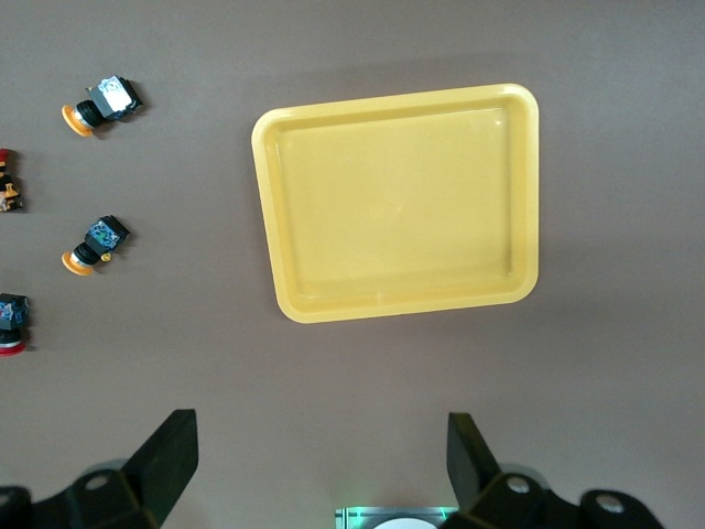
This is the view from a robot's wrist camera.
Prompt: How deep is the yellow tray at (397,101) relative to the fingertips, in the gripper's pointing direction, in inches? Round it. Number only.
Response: 14

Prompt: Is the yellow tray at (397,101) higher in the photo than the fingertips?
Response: yes

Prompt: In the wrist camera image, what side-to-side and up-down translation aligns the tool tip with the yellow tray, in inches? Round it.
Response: right 2, up 8

